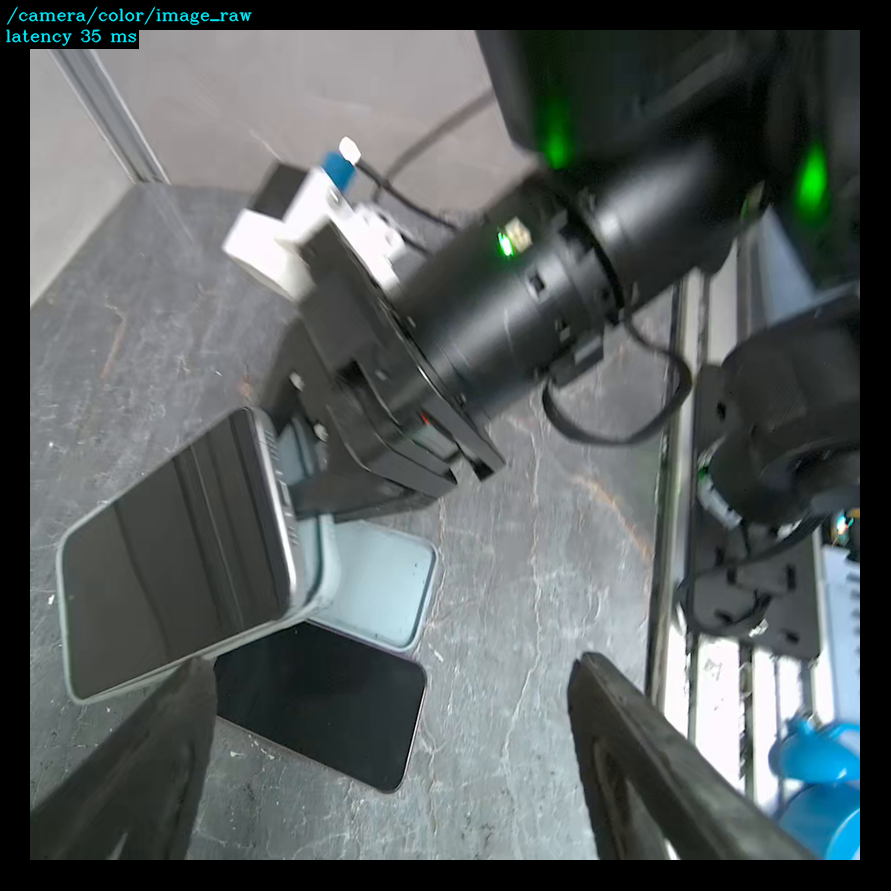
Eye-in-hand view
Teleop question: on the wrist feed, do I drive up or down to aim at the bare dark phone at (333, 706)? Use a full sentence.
For the jaws to point directly at the bare dark phone at (333, 706), the camera frame direction is down.
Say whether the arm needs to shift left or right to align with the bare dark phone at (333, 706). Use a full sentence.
To bring the tool in line with the bare dark phone at (333, 706), nudge it left.
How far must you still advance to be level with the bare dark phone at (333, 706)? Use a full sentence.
Along the gripper's pointing direction, the bare dark phone at (333, 706) lies ahead of the fingertips by 14 cm.
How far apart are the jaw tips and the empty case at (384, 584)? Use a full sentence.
The empty case at (384, 584) sits 26 cm from the gripper's fingertips.
